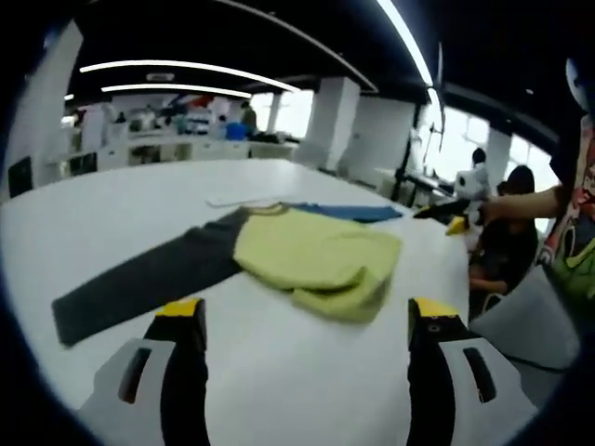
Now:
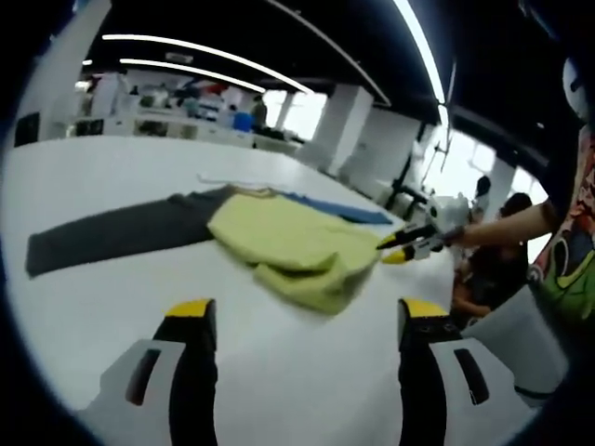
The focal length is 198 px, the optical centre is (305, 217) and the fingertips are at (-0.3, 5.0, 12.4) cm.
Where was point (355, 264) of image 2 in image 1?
[382, 273]
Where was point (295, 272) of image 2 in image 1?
[329, 290]
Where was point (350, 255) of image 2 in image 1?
[375, 263]
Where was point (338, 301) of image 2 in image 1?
[372, 310]
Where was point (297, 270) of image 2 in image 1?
[330, 288]
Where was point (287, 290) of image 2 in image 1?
[326, 309]
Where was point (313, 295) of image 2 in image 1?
[351, 310]
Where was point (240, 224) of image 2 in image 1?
[263, 249]
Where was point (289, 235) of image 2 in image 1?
[312, 251]
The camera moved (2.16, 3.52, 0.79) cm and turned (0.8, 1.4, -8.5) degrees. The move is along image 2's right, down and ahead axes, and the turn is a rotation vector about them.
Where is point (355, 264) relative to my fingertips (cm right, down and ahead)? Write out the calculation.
In image 1: (382, 273)
Lens distortion: too large to triangulate
Depth ≈ 31.9 cm
Right of the camera ≈ 8.4 cm
Down from the camera ≈ 7.8 cm
From the fingertips = (right, down, depth) - fingertips = (8.4, 7.8, 31.9) - (-0.3, 5.0, 12.4) = (8.7, 2.8, 19.5) cm
Between the fingers? no
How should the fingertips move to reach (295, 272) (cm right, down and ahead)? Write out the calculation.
In image 1: (329, 290)
Lens distortion: too large to triangulate
Depth ≈ 23.5 cm
Right of the camera ≈ -1.2 cm
Down from the camera ≈ 6.7 cm
From the fingertips = (right, down, depth) - fingertips = (-1.2, 6.7, 23.5) - (-0.3, 5.0, 12.4) = (-0.9, 1.7, 11.1) cm
Between the fingers? no
